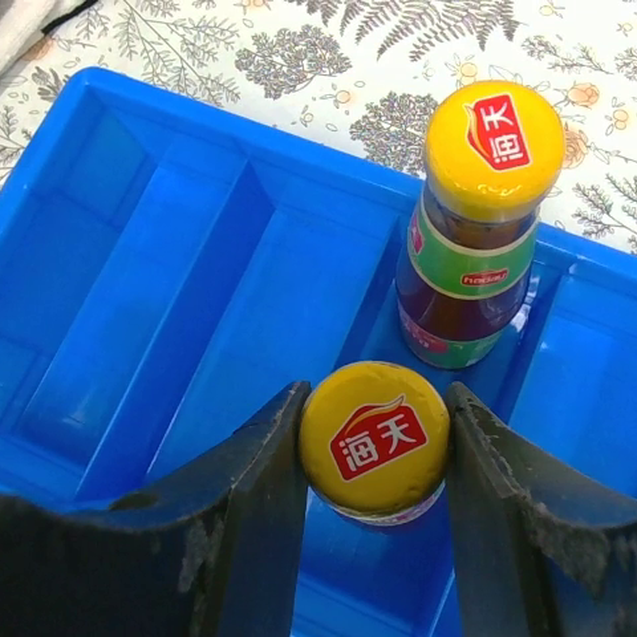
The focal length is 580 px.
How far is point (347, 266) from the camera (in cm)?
32.9
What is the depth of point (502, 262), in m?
0.167
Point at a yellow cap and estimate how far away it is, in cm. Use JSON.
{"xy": [493, 138], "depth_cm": 13.2}
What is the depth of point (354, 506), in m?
0.117
